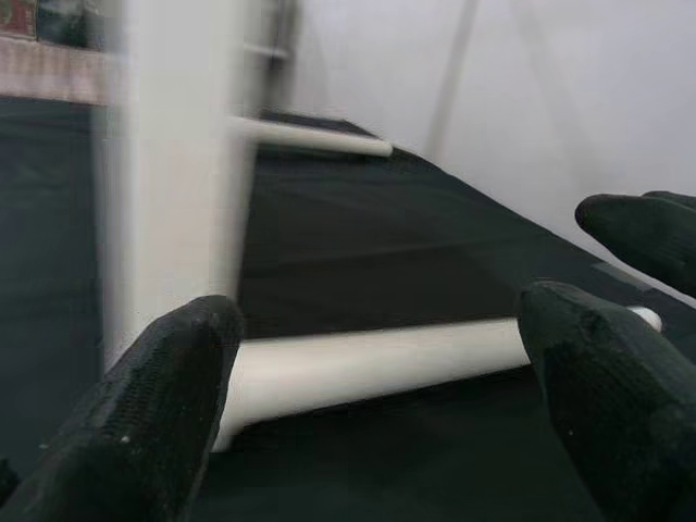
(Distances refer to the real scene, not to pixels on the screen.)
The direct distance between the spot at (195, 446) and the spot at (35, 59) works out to 1.527 m.
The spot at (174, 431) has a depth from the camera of 0.066 m.
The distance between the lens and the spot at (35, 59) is 1.204 m.
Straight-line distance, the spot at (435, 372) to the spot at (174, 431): 0.195 m.
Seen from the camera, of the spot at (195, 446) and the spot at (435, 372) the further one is the spot at (435, 372).
